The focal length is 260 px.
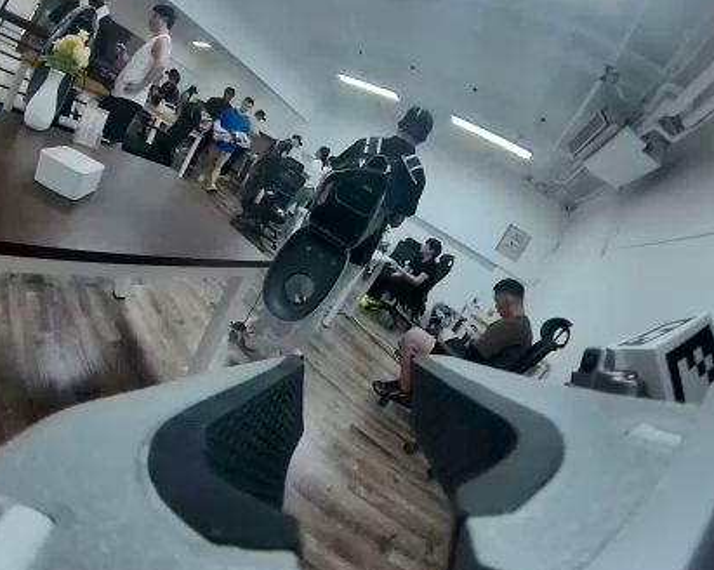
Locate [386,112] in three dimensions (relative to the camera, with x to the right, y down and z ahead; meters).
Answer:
(0.542, -3.111, 4.076)

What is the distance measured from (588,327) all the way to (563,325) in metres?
1.25

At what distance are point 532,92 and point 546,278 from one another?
2719mm

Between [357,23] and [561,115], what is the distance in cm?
302.7

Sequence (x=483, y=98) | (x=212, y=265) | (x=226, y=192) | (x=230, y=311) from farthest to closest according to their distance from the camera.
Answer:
(x=226, y=192) > (x=483, y=98) > (x=230, y=311) > (x=212, y=265)

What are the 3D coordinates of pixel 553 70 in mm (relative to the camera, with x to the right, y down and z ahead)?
(2080, -2118, 1753)

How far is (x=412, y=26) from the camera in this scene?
7.245 feet

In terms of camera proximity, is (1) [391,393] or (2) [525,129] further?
(2) [525,129]

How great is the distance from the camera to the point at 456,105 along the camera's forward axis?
329.8cm

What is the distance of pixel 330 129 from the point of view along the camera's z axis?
4380mm

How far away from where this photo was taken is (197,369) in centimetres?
93.0

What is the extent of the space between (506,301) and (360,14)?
382.1 cm

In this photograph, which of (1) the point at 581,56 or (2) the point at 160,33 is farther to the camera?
(1) the point at 581,56

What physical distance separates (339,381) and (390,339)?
121.5 cm

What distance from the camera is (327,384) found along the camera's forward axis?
5.873 feet

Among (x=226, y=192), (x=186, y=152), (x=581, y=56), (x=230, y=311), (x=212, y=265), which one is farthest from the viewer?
(x=226, y=192)

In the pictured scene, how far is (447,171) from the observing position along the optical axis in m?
4.08

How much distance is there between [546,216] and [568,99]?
2181mm

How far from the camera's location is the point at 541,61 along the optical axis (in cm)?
174.1

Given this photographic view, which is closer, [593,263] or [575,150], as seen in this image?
[575,150]

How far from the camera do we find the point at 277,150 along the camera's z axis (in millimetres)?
2922

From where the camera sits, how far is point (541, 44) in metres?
1.54

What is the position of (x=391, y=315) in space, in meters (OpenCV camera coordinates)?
(0.447, 0.401, 3.438)
